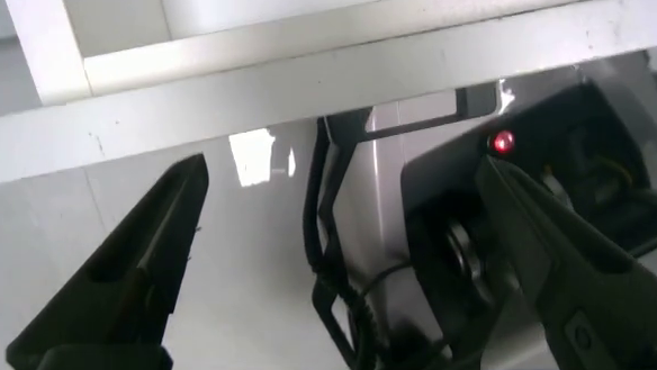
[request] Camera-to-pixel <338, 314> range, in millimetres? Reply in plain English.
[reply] The depth of pixel <338, 314> is 503 millimeters.
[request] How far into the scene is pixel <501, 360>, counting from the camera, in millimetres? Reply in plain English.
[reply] Pixel <501, 360> appears at a camera distance of 251 millimeters.
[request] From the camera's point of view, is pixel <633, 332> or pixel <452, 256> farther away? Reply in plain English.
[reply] Of pixel <452, 256> and pixel <633, 332>, the one sitting further away is pixel <452, 256>.
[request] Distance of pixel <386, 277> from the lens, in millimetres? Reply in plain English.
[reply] The distance between the lens and pixel <386, 277> is 453 millimeters.
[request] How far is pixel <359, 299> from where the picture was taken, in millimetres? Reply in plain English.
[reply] The distance between the camera and pixel <359, 299> comes out to 452 millimeters.
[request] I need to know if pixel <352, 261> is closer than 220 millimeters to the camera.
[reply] No
